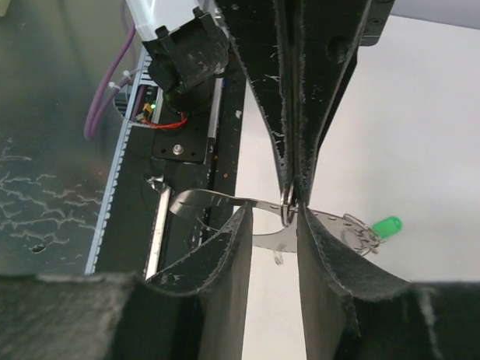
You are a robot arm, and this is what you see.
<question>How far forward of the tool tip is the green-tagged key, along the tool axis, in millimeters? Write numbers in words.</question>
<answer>one hundred fifty-one millimetres</answer>
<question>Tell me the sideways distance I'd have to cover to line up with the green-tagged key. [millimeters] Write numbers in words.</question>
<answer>one hundred fifty-four millimetres to the right</answer>
